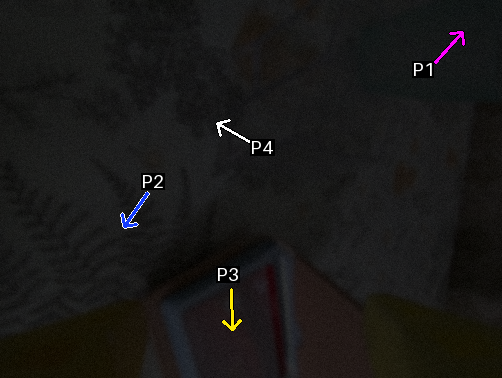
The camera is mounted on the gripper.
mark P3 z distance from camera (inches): 6.8
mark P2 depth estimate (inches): 5.8
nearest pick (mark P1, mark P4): mark P4
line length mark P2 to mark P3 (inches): 3.0
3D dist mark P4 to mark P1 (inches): 6.6
